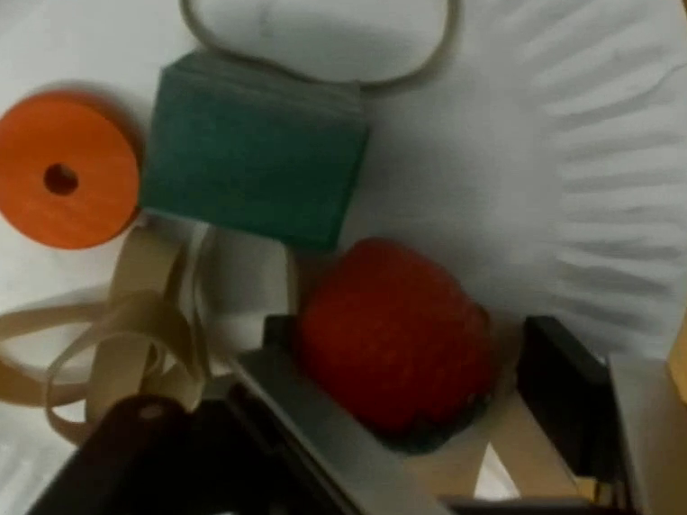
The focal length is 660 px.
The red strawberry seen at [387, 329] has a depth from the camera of 13.5 centimetres.
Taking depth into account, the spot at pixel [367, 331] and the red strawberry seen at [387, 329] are 0.4 centimetres apart.
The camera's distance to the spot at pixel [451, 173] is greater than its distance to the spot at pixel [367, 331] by 3.0 centimetres.
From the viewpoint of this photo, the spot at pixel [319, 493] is 8.9 centimetres away.
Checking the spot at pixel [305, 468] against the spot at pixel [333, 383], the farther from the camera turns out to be the spot at pixel [333, 383].
